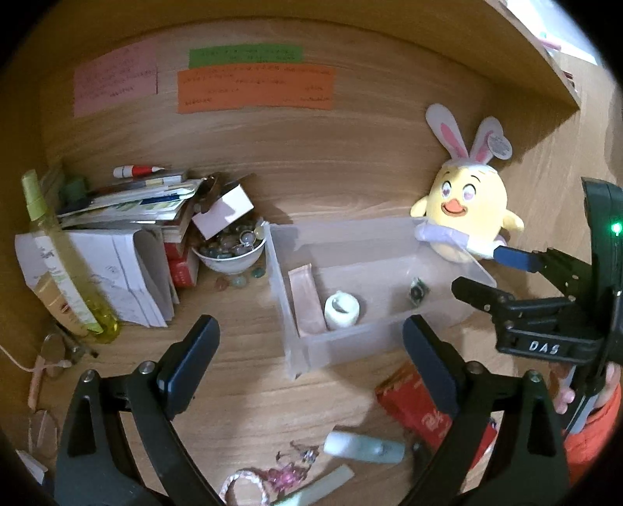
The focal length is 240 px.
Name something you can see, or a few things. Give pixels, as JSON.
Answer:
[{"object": "clear bin", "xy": [296, 350]}]

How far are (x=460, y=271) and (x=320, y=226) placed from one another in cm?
20.9

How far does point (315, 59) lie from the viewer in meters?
0.243

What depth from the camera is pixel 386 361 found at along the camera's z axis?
233mm

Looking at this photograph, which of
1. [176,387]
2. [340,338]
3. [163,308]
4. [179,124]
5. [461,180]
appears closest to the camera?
[176,387]

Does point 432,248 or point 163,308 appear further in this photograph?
point 432,248

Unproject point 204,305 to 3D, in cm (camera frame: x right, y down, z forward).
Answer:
(-13.5, 6.8, 27.6)

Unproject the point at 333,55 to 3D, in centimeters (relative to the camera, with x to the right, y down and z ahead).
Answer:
(3.0, -26.5, 24.2)

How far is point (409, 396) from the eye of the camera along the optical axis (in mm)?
174

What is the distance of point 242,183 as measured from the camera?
32.9 centimetres

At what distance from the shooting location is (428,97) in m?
0.304

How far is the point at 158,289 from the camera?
220mm

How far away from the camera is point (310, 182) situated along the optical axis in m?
0.359

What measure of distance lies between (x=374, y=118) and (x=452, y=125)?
141 mm

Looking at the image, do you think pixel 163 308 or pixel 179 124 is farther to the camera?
pixel 179 124

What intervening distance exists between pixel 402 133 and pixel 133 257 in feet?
1.328

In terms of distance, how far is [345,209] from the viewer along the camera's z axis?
0.404 m

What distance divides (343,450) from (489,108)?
1.871 feet
